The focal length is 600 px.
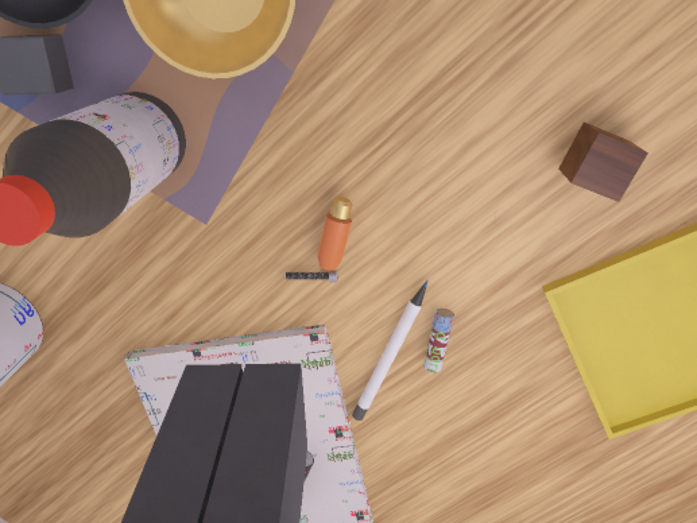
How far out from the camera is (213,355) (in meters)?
0.477

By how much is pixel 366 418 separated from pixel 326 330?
0.091 m

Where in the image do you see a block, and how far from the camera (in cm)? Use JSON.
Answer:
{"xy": [601, 162], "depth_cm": 37.2}

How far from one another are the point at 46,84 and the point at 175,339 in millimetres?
207

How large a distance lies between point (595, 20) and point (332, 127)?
0.578 ft

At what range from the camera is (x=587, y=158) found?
0.371 m

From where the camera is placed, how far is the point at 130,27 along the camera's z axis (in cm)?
39.4

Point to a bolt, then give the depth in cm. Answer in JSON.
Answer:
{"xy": [313, 275], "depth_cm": 44.9}

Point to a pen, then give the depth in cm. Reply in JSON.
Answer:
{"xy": [390, 353], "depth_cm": 46.7}

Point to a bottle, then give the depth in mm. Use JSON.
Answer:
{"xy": [81, 170], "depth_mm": 302}

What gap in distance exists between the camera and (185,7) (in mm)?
382

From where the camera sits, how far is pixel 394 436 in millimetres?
512

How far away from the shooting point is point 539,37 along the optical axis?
377 mm

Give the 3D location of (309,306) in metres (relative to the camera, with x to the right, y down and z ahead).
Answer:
(-0.030, 0.035, 0.467)

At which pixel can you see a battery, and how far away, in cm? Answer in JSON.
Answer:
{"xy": [438, 340], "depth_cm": 45.4}

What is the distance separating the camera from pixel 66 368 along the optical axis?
0.508m

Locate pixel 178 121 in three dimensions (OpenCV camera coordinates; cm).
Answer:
(-11.4, -9.4, 41.2)

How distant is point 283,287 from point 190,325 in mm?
85

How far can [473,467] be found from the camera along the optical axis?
520mm

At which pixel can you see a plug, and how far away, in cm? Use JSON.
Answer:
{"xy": [335, 233], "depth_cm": 42.1}
